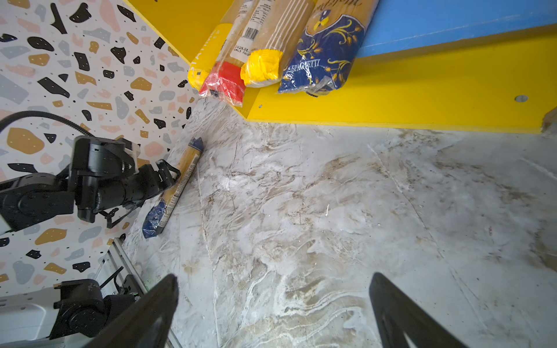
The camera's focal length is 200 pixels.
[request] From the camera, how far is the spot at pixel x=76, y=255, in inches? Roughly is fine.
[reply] 24 inches.
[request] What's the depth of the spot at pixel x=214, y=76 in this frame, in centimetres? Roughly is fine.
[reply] 29 centimetres.
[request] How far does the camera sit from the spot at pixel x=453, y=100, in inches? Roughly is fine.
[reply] 10 inches.
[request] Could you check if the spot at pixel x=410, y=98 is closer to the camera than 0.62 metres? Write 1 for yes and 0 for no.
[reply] 1
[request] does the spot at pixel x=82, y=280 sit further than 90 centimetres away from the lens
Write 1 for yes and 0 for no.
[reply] 0
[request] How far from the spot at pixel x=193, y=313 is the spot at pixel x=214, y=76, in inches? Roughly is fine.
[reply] 16 inches.
